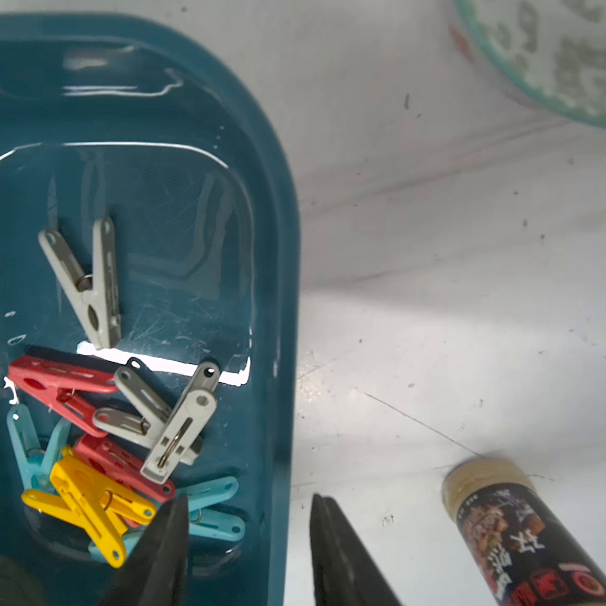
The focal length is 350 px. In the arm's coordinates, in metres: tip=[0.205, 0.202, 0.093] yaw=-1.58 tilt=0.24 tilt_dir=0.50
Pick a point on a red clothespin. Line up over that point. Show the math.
Red clothespin: at (49, 380)
Going straight down, the gripper lands at: (272, 382)
Offset right in the picture ≈ -0.108 m
Offset up in the picture ≈ 0.000 m
Picture right, in the arm's axes = (cos(yaw), sin(yaw)) = (cos(-1.58), sin(-1.58)) = (-0.009, -1.000)
Picture up, in the arm's axes = (-sin(yaw), cos(yaw)) = (1.000, -0.009)
Move = offset right · picture right + offset up · picture up = -0.108 · (-0.009, -1.000) + 0.000 · (1.000, -0.009) = (0.001, 0.108) m
New position = tip + move = (0.205, 0.202) + (0.001, 0.108) = (0.206, 0.310) m
Length of the move = √(0.001² + 0.108²) = 0.108 m
Lined up before the move (within 0.02 m)? 0.108 ≥ 0.02, so no
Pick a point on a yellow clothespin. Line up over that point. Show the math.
Yellow clothespin: at (91, 503)
Going straight down, the gripper lands at: (272, 382)
Offset right in the picture ≈ -0.085 m
Offset up in the picture ≈ -0.054 m
Picture right, in the arm's axes = (cos(yaw), sin(yaw)) = (cos(-1.58), sin(-1.58)) = (-0.009, -1.000)
Picture up, in the arm's axes = (-sin(yaw), cos(yaw)) = (1.000, -0.009)
Move = offset right · picture right + offset up · picture up = -0.085 · (-0.009, -1.000) + (-0.054) · (1.000, -0.009) = (-0.053, 0.085) m
New position = tip + move = (0.205, 0.202) + (-0.053, 0.085) = (0.152, 0.287) m
Length of the move = √((-0.053)² + 0.085²) = 0.100 m
Lined up before the move (within 0.02 m)? 0.100 ≥ 0.02, so no
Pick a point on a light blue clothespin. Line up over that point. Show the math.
Light blue clothespin: at (36, 462)
Going straight down, the gripper lands at: (272, 382)
Offset right in the picture ≈ -0.128 m
Offset up in the picture ≈ -0.048 m
Picture right, in the arm's axes = (cos(yaw), sin(yaw)) = (cos(-1.58), sin(-1.58)) = (-0.009, -1.000)
Picture up, in the arm's axes = (-sin(yaw), cos(yaw)) = (1.000, -0.009)
Move = offset right · picture right + offset up · picture up = -0.128 · (-0.009, -1.000) + (-0.048) · (1.000, -0.009) = (-0.047, 0.128) m
New position = tip + move = (0.205, 0.202) + (-0.047, 0.128) = (0.158, 0.330) m
Length of the move = √((-0.047)² + 0.128²) = 0.136 m
Lined up before the move (within 0.02 m)? 0.136 ≥ 0.02, so no
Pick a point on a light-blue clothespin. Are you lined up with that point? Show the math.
Light-blue clothespin: at (215, 525)
Going straight down, the gripper lands at: (272, 382)
Offset right in the picture ≈ -0.029 m
Offset up in the picture ≈ -0.078 m
Picture right, in the arm's axes = (cos(yaw), sin(yaw)) = (cos(-1.58), sin(-1.58)) = (-0.009, -1.000)
Picture up, in the arm's axes = (-sin(yaw), cos(yaw)) = (1.000, -0.009)
Move = offset right · picture right + offset up · picture up = -0.029 · (-0.009, -1.000) + (-0.078) · (1.000, -0.009) = (-0.078, 0.030) m
New position = tip + move = (0.205, 0.202) + (-0.078, 0.030) = (0.127, 0.232) m
Length of the move = √((-0.078)² + 0.030²) = 0.084 m
Lined up (within 0.02 m)? 0.084 ≥ 0.02, so no
